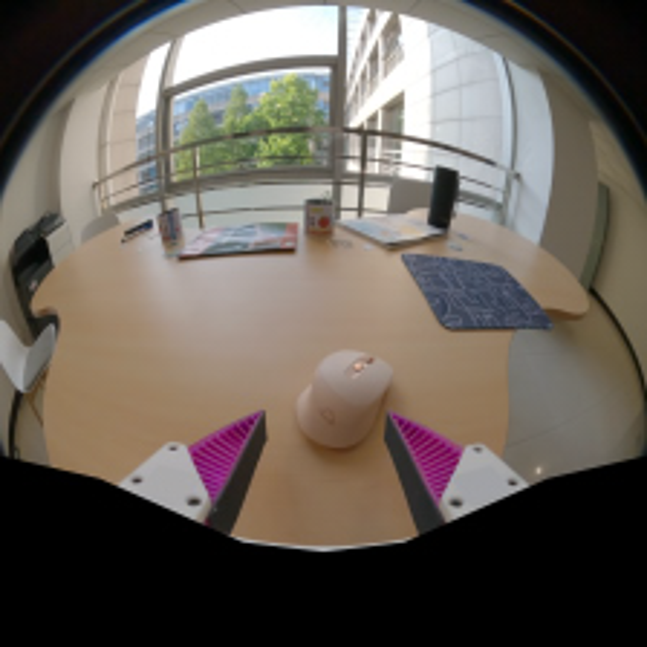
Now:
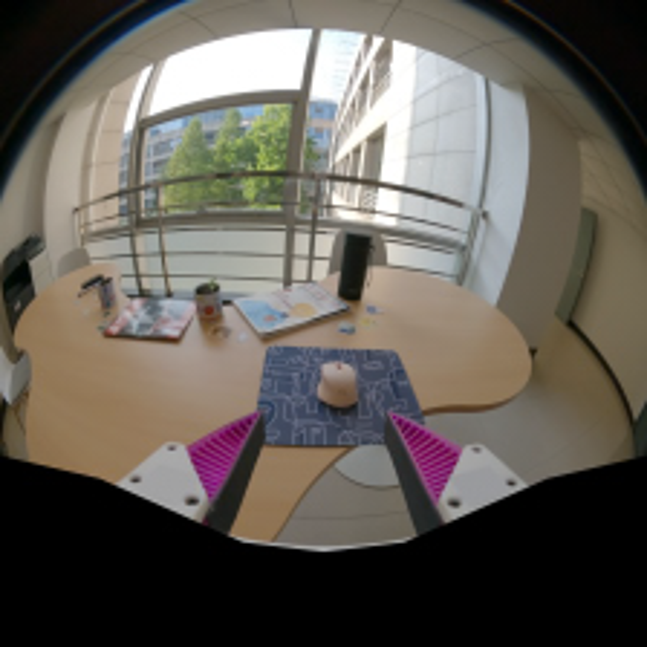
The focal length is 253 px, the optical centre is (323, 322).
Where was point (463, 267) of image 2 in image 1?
[501, 223]
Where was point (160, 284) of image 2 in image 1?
hidden
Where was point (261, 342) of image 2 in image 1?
[387, 252]
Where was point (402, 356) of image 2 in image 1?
[509, 270]
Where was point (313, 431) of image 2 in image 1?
[485, 316]
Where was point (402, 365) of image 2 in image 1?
[512, 276]
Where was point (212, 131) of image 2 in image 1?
[248, 92]
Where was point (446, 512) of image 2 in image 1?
on the gripper
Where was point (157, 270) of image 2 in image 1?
hidden
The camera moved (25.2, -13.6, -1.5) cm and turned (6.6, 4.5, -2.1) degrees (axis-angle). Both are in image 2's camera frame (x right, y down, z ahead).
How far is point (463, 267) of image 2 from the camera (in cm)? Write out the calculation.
Match in image 1: (501, 223)
Lens distortion: too large to triangulate
Estimated depth: about 192.6 cm
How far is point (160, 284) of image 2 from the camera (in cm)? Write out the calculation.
Match in image 1: hidden, so can't triangulate
Estimated depth: about 202.3 cm
